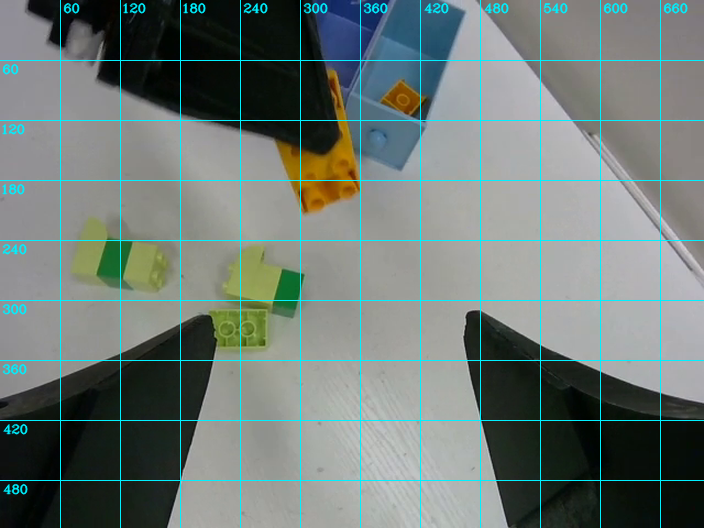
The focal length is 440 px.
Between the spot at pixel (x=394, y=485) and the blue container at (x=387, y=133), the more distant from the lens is the blue container at (x=387, y=133).
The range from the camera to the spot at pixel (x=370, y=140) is 414 millimetres.
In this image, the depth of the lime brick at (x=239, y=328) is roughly 346 millimetres.
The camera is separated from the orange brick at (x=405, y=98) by 428 millimetres.
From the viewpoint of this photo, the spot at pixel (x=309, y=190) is 215 millimetres away.
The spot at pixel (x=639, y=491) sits 60 millimetres from the camera.
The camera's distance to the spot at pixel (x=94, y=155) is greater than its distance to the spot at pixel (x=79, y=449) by 316 millimetres.
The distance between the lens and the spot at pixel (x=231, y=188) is 408 millimetres.
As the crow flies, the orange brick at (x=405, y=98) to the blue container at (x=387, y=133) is 50 millimetres.
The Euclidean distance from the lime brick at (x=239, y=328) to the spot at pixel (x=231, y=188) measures 139 millimetres.
